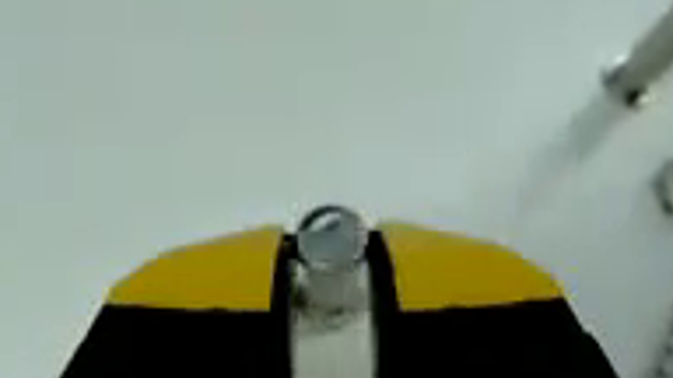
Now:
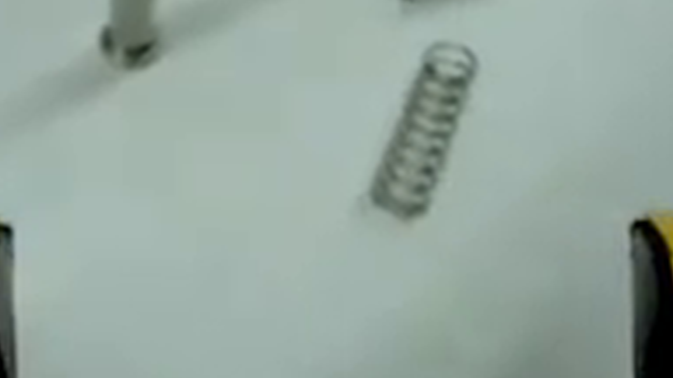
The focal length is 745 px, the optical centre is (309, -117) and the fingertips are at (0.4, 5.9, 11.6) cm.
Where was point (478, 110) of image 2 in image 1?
out of view
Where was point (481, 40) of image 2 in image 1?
out of view
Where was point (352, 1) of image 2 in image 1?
[615, 214]
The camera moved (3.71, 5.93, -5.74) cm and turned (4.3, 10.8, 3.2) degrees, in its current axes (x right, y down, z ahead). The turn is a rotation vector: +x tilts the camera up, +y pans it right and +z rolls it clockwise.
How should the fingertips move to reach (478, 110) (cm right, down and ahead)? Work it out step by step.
Match in image 1: out of view, so can't triangulate
Depth ~ 21.0 cm
Right of the camera ~ 5.0 cm
Down from the camera ~ 6.7 cm
Offset = (right, down, depth) - fingertips = (5.0, 6.7, 21.0) - (0.4, 5.9, 11.6) = (4.6, 0.8, 9.4) cm
Is that point where the fingertips would close? no
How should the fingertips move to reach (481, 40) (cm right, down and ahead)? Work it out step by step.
Match in image 1: out of view, so can't triangulate
Depth ~ 23.0 cm
Right of the camera ~ 5.5 cm
Down from the camera ~ 5.0 cm
Offset = (right, down, depth) - fingertips = (5.5, 5.0, 23.0) - (0.4, 5.9, 11.6) = (5.1, -0.9, 11.4) cm
Is that point where the fingertips would close? no
